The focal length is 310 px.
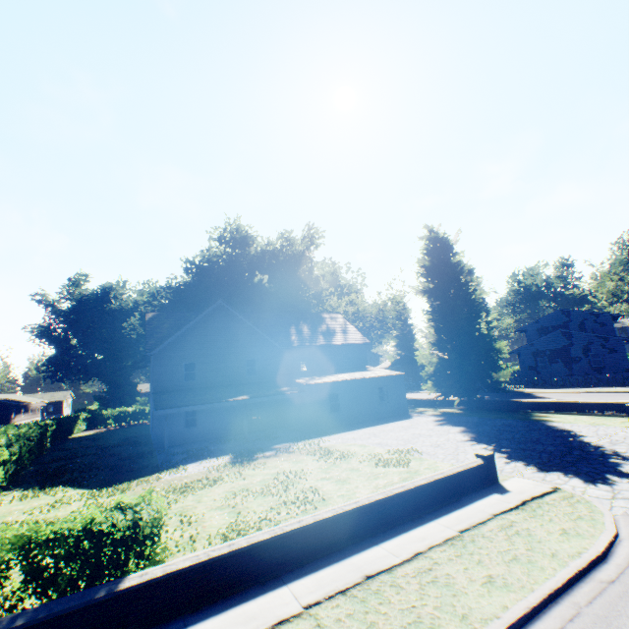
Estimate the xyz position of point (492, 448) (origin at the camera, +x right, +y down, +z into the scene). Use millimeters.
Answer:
(7994, 6012, 14094)

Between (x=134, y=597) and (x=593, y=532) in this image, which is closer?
(x=134, y=597)

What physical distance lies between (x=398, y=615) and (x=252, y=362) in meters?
24.0

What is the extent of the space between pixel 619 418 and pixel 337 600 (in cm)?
2059

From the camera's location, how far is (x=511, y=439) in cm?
1528

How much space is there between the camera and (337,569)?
6.33 metres

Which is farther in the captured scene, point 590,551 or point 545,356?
point 545,356

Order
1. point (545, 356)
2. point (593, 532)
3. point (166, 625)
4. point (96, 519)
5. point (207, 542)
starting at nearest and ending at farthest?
point (166, 625), point (96, 519), point (593, 532), point (207, 542), point (545, 356)

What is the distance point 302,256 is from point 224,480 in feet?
118

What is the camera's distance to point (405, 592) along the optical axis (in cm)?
549

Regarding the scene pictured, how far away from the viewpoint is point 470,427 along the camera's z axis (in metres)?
19.2

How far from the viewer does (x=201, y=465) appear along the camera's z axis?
53.7ft

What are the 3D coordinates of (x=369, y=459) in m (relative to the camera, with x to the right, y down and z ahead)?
(2.47, 6.56, 14.23)

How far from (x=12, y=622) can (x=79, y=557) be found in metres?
1.00

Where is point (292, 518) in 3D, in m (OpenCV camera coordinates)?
(-0.64, 5.89, 9.08)

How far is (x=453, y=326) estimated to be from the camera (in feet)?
81.6

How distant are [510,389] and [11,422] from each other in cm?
7882

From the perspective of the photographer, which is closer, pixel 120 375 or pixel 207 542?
pixel 207 542

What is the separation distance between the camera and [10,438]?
16125mm

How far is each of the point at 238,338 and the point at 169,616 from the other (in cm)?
2261

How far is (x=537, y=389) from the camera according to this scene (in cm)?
3497

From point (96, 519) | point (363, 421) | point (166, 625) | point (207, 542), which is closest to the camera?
point (166, 625)

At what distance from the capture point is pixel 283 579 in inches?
244
